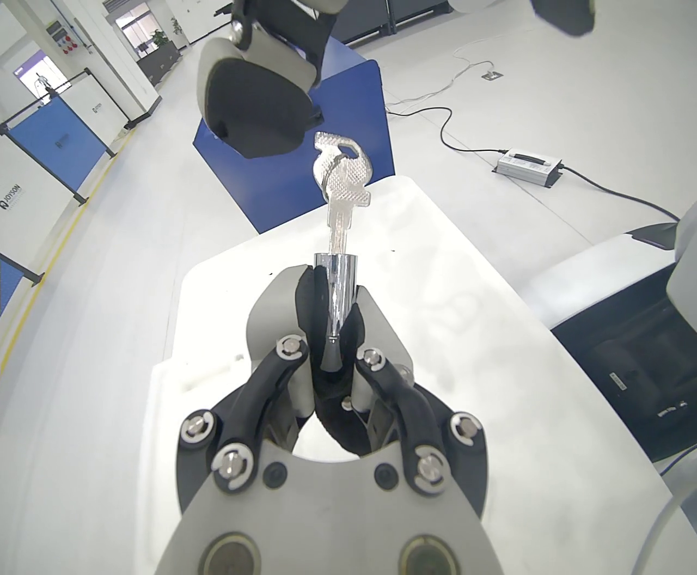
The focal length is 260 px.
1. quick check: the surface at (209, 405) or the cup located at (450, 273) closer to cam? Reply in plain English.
I can't see the cup here.
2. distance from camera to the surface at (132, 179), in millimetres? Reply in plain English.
3110 mm.
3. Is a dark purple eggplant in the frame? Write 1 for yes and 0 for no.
0
